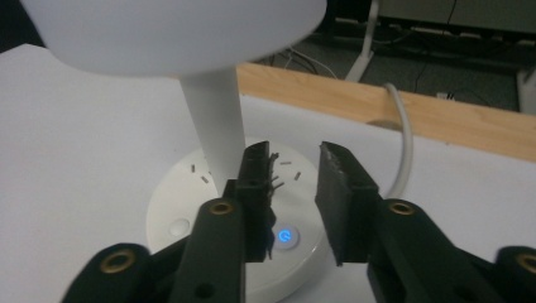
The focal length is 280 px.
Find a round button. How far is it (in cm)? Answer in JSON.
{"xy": [285, 230], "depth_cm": 15.6}
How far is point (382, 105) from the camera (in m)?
0.316
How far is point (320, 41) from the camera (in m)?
1.856
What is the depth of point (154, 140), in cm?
26.2
